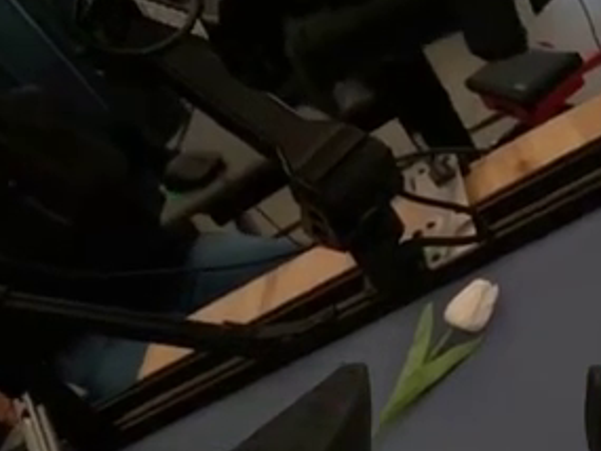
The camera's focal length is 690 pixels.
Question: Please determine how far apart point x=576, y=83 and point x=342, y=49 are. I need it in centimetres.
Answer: 172.8 centimetres

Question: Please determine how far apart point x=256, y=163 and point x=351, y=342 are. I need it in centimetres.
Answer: 42.3 centimetres

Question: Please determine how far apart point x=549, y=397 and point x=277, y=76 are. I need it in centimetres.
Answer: 27.7 centimetres

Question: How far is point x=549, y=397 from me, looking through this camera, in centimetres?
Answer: 43.4 centimetres

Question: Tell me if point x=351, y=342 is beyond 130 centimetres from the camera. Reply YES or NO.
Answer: NO

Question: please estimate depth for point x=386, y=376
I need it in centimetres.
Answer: 55.1 centimetres

